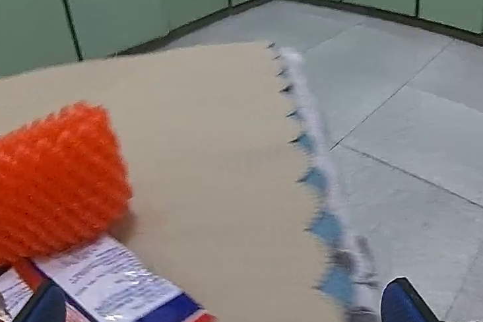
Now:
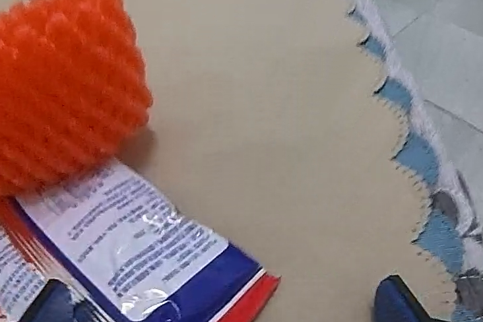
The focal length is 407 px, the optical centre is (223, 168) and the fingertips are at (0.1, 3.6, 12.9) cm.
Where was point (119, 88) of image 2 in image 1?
[108, 184]
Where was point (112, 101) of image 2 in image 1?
[103, 193]
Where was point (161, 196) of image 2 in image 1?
[136, 258]
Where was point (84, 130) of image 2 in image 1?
[83, 212]
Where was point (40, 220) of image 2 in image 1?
[49, 272]
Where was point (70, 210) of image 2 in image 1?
[71, 265]
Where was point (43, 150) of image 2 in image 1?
[54, 224]
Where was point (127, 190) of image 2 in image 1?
[112, 254]
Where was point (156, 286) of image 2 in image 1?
[128, 312]
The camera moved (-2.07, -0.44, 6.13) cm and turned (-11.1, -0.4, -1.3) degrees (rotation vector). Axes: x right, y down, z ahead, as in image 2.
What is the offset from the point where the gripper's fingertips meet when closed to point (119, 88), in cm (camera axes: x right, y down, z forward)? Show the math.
In image 1: (108, 184)
Lens distortion: too large to triangulate
Depth by eye ~ 13.9 cm
Right of the camera ~ -3.7 cm
Down from the camera ~ -2.8 cm
Offset = (right, down, depth) - fingertips = (-3.7, -2.8, 13.9) - (0.1, 3.6, 12.9) = (-3.8, -6.4, 1.0) cm
If I closed now, would that point be between the fingertips? no
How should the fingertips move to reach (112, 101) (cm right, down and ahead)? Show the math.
In image 1: (103, 193)
Lens distortion: too large to triangulate
Depth by eye ~ 13.9 cm
Right of the camera ~ -3.9 cm
Down from the camera ~ -2.4 cm
Offset = (right, down, depth) - fingertips = (-3.9, -2.4, 13.9) - (0.1, 3.6, 12.9) = (-4.0, -6.0, 1.0) cm
If I closed now, would that point be between the fingertips? no
